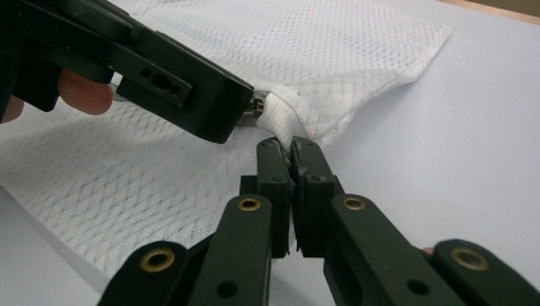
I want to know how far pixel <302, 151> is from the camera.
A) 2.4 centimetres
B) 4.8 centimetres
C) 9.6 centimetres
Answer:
C
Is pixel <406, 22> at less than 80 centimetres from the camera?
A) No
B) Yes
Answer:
B
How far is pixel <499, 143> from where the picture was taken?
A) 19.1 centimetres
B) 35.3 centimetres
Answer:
A
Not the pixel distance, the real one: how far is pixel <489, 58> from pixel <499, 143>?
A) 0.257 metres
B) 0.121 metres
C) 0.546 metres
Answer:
B
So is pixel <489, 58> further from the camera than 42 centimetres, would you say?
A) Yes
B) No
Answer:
B
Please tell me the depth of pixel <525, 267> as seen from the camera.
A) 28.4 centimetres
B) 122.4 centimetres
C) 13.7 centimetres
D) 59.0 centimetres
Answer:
C
